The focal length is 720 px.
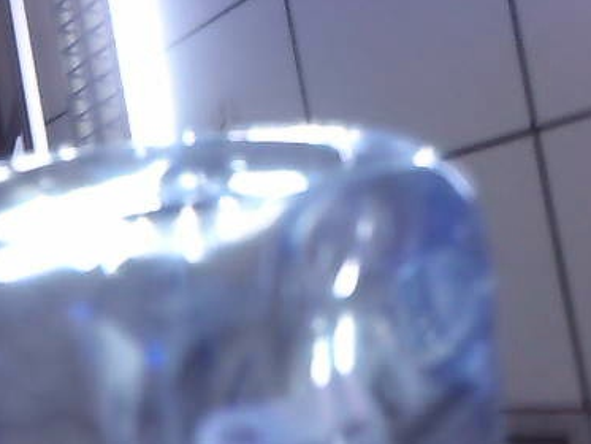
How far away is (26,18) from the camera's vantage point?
93.10 inches

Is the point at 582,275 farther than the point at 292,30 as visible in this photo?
No

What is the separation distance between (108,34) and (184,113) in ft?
1.40

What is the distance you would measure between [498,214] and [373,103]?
14.76 inches

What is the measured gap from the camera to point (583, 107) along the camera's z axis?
1.29 meters

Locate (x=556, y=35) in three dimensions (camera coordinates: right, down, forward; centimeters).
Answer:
(45.2, -32.1, 130.9)

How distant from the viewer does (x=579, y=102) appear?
4.235 ft

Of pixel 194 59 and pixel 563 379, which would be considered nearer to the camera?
pixel 563 379

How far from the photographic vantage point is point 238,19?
184.7cm

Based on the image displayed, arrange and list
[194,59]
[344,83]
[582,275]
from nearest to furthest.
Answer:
[582,275] < [344,83] < [194,59]

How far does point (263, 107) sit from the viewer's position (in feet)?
5.95

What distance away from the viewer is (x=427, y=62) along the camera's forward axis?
4.898ft

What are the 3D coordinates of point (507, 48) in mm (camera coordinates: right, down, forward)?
(388, -316, 1376)

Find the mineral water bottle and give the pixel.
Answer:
[167,401]

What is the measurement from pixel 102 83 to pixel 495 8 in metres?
1.32

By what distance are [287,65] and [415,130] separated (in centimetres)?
39.4

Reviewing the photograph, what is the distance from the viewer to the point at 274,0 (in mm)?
1756

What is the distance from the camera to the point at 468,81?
4.708ft
